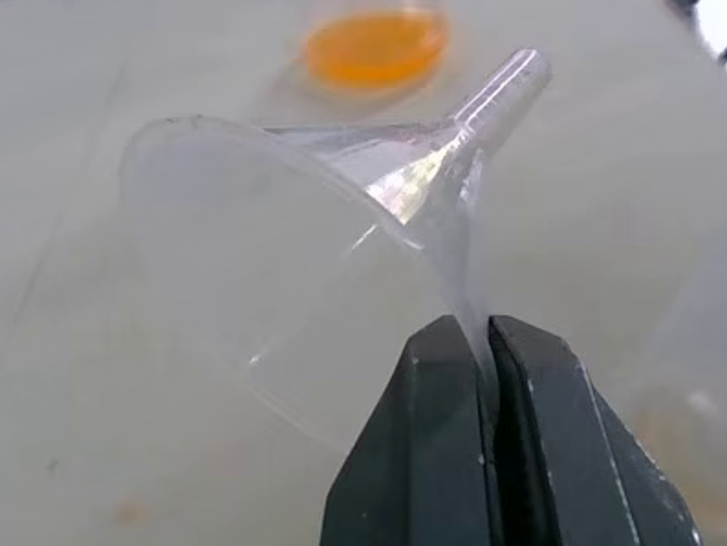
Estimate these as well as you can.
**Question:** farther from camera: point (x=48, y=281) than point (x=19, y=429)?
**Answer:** yes

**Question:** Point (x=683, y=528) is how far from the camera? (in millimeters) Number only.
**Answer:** 60

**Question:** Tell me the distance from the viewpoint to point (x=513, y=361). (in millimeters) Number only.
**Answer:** 78

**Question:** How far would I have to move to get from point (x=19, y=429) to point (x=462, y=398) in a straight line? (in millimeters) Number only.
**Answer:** 249

